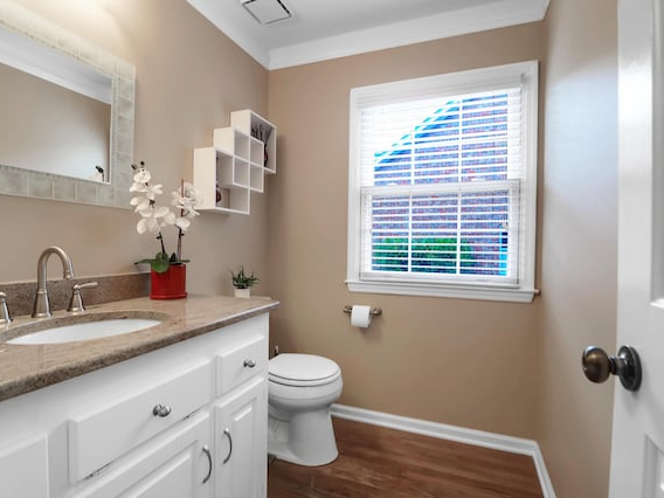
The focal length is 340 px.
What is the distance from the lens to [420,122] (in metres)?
2.15

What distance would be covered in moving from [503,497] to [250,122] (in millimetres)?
2372

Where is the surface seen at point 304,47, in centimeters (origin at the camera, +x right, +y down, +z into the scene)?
(-19, -138, 235)

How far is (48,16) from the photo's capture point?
3.89 ft

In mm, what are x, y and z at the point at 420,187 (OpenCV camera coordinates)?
(546, -380, 2151)

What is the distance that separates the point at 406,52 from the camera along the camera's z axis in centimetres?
216

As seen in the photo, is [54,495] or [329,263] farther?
[329,263]

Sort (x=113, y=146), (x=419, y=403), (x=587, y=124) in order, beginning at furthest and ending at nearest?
(x=419, y=403)
(x=113, y=146)
(x=587, y=124)

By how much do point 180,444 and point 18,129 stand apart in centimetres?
111

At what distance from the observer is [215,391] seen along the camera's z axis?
3.54ft

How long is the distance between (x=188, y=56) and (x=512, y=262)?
2084 mm

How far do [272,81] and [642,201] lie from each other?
2440mm

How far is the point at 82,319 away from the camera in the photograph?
113 centimetres

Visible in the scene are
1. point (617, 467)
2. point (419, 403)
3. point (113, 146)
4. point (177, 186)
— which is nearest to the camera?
point (617, 467)

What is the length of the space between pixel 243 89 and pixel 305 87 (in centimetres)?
43

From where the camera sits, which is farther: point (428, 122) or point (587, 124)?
point (428, 122)

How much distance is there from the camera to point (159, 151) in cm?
161

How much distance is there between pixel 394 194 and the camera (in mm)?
2215

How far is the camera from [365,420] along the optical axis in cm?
223

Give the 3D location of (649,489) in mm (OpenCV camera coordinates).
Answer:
(446, 338, 493)

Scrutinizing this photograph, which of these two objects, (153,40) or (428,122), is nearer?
(153,40)

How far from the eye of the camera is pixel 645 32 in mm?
516

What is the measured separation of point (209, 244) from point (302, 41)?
151 centimetres
